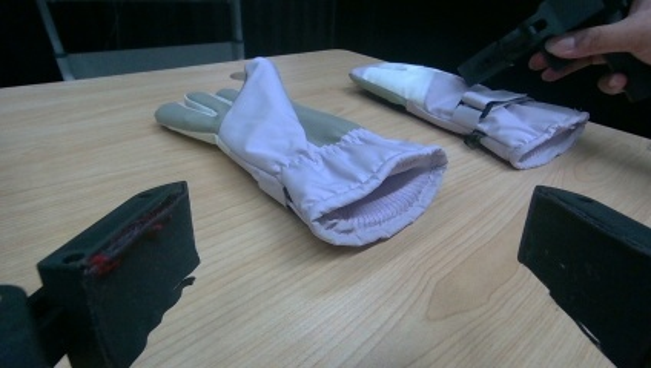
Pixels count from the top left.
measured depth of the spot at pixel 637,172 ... 11.0 inches.
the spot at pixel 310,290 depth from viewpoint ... 6.4 inches.
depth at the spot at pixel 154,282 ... 2.8 inches.
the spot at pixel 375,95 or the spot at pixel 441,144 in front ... The spot at pixel 441,144.
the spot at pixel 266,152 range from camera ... 8.4 inches.
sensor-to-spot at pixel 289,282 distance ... 6.5 inches.
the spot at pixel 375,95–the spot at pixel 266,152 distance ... 9.7 inches.
